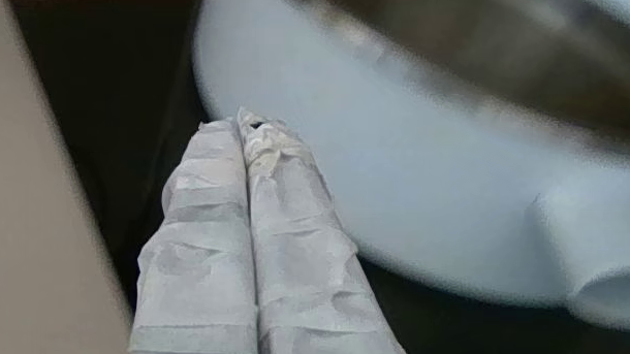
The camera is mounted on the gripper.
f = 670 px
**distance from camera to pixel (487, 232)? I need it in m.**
The camera is 0.349 meters from pixel (487, 232).

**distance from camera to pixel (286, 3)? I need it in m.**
The camera is 0.320 meters from pixel (286, 3).

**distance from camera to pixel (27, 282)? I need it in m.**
The camera is 0.273 meters from pixel (27, 282).

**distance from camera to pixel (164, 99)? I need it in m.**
The camera is 0.395 meters from pixel (164, 99).

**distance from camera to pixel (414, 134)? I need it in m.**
The camera is 0.323 meters from pixel (414, 134).

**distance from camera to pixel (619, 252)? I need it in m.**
The camera is 0.304 meters from pixel (619, 252).

